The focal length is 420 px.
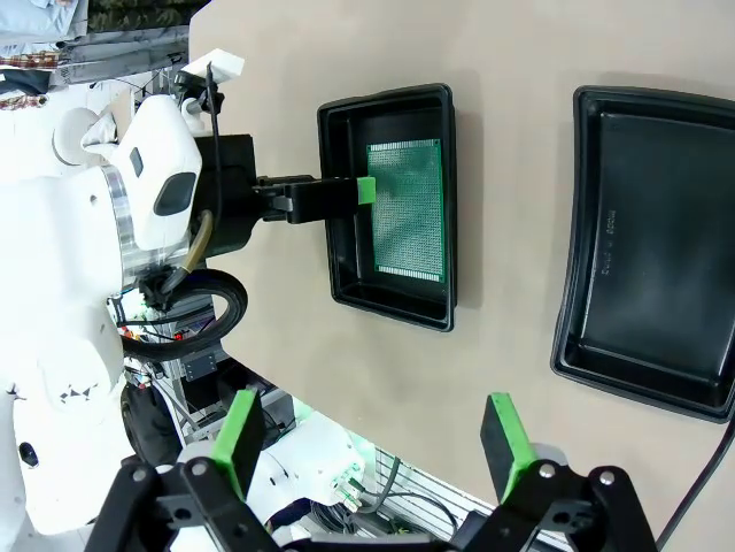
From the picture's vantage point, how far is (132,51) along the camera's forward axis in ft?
5.779

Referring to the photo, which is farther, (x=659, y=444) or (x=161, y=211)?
(x=659, y=444)

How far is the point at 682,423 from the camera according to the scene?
0.226m

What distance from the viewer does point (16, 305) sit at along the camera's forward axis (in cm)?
17.2

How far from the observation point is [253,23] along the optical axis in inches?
16.82

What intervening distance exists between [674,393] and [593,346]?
0.238 ft

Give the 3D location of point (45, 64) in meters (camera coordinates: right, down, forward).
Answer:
(-1.599, -1.108, 1.359)

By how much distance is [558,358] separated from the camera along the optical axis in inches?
10.15

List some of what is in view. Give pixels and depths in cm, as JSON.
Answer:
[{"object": "empty tray", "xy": [655, 254], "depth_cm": 22.0}, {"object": "board", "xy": [408, 207], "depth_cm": 35.1}]

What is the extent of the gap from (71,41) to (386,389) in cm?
219.4

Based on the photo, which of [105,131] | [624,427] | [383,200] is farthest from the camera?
[105,131]

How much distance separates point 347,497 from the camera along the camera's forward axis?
731 mm

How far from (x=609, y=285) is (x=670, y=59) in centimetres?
15.9

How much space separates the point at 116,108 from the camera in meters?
1.311

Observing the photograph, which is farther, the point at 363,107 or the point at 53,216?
the point at 363,107

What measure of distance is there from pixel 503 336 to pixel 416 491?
1.571 feet

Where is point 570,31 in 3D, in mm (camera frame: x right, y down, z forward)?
(136, -172, 213)

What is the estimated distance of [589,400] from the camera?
279mm
